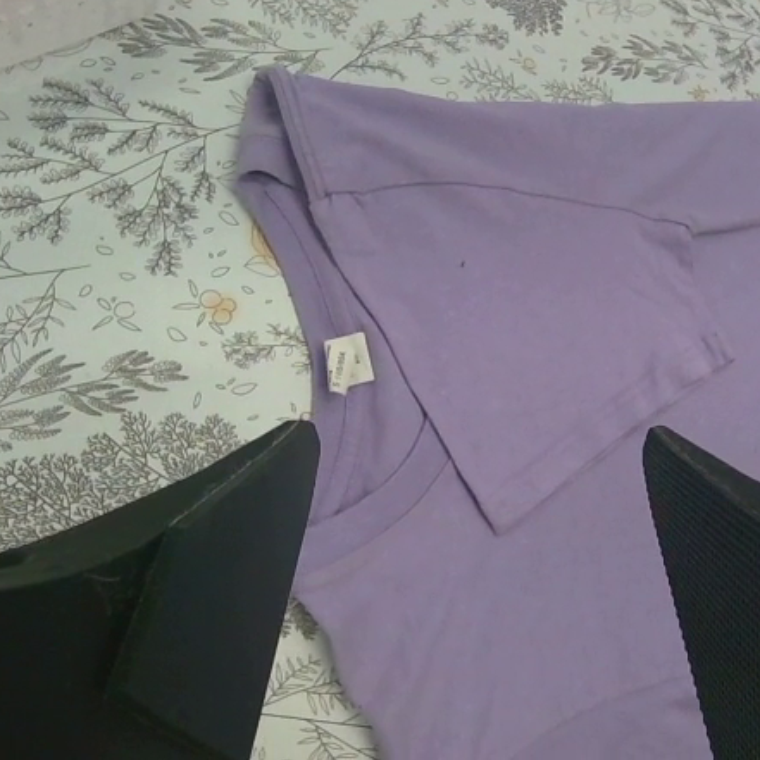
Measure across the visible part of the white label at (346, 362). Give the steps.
Physical span ≈ 2.3 cm
Endpoints: (341, 338), (352, 385)
Span in the image = sqrt((352 - 341)^2 + (385 - 338)^2) = 48 px
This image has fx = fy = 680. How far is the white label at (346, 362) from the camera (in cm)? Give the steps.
Distance = focal length * physical span / span in the image = 680 * 2.3 / 48 = 32.6 cm
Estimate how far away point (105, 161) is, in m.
0.312
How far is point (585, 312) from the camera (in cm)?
38.8
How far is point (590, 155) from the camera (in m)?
0.416
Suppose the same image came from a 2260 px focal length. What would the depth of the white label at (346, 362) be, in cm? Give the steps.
Distance = focal length * physical span / span in the image = 2260 * 2.3 / 48 = 108.3 cm
